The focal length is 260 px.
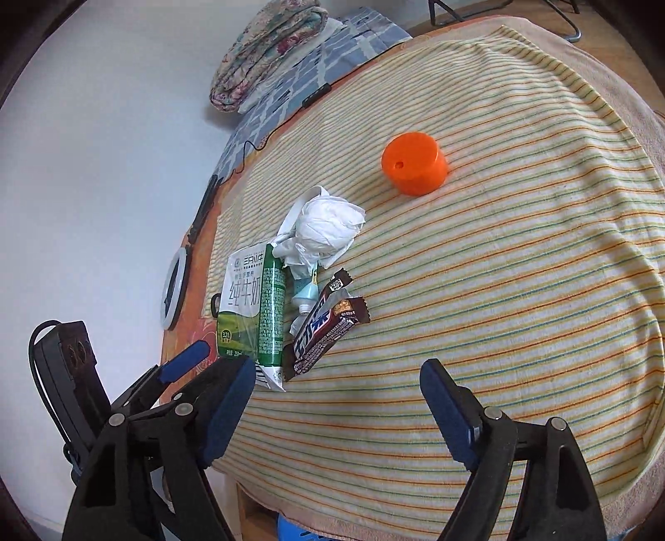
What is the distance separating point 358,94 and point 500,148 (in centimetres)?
21.7

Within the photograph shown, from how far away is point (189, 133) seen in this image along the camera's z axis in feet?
3.094

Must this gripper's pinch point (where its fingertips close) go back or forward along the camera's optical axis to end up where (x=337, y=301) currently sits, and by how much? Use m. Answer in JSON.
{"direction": "forward", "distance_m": 0.043}

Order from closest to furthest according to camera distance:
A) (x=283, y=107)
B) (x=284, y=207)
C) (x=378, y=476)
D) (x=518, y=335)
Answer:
1. (x=518, y=335)
2. (x=378, y=476)
3. (x=284, y=207)
4. (x=283, y=107)

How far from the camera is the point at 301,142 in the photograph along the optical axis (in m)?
0.314

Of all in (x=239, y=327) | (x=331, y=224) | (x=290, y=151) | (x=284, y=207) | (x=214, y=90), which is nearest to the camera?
(x=331, y=224)

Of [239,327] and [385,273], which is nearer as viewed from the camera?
[385,273]

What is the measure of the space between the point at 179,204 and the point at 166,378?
0.941 metres

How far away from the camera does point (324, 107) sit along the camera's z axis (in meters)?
0.299

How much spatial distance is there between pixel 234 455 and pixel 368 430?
0.199m

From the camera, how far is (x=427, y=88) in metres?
0.188

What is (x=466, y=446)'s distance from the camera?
6.1 cm

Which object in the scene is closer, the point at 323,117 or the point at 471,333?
the point at 471,333

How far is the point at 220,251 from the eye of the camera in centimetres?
41.5

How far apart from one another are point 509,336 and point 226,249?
1.317ft

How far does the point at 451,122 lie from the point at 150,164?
3.722 feet

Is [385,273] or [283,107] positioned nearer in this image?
[385,273]

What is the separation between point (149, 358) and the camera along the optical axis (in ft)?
2.215

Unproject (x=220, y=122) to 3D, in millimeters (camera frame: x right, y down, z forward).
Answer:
(-629, -926, 1095)

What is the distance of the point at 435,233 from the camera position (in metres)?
0.155

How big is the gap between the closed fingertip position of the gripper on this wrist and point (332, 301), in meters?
0.052

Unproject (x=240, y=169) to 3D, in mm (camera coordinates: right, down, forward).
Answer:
(-231, -295, 550)

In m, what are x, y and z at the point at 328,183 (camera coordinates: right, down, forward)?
(-0.007, -0.108, 0.247)

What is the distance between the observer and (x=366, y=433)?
14.9cm

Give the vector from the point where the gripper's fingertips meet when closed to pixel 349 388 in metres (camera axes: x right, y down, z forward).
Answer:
(0.009, 0.031, 0.038)

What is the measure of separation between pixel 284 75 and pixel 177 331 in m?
1.144

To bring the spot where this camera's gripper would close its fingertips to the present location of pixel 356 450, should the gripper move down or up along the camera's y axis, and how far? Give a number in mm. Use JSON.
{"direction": "down", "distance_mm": 73}
